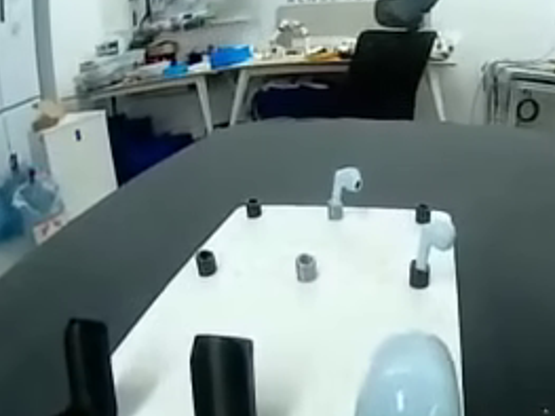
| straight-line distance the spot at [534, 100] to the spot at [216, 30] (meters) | 2.28 |
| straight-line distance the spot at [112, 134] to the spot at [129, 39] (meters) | 0.96 |
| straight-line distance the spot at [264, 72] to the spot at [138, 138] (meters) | 1.14 |
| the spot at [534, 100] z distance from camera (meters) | 2.35 |
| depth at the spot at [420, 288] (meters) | 0.22 |
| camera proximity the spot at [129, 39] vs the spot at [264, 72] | spot at [264, 72] |
